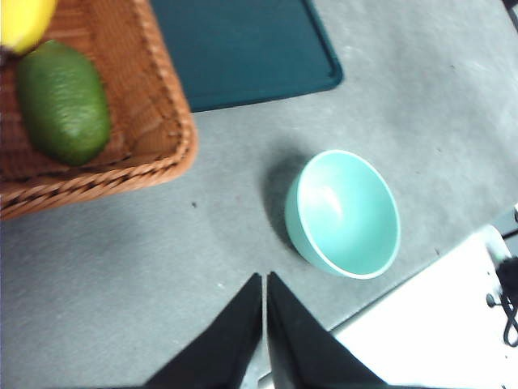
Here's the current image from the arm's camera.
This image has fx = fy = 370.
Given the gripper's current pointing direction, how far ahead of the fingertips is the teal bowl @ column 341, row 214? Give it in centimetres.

about 27 cm

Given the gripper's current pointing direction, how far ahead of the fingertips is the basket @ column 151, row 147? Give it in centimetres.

about 17 cm

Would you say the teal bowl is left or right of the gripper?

right

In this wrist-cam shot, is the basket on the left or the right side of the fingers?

left

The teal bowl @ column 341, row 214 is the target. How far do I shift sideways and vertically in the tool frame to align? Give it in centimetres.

right by 8 cm; down by 9 cm

